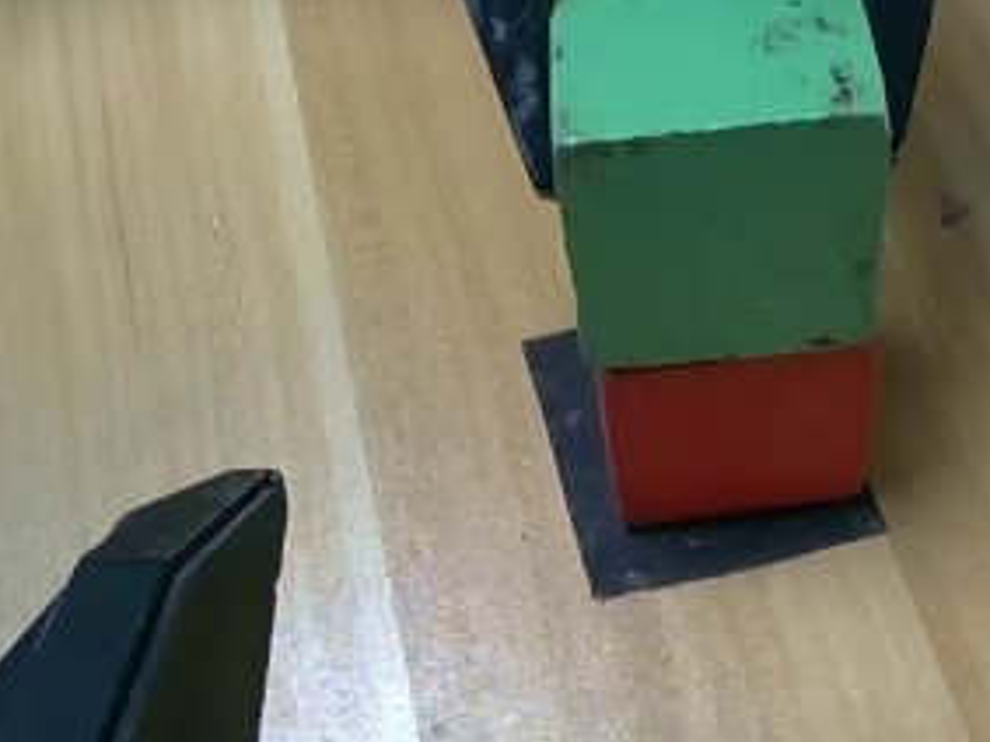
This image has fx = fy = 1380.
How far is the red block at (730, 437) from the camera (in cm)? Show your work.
Real size ≈ 4.0 cm
Edges: (610, 452), (877, 421)
Size in the image = √((877 − 610)² + (452 − 421)²) = 269 px
Distance from the camera = focal length × real size ÷ size in the image = 1380 × 4.0 ÷ 269 = 20.5 cm
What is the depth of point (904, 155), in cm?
26.2
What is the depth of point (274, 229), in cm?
26.8
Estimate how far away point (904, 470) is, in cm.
22.7
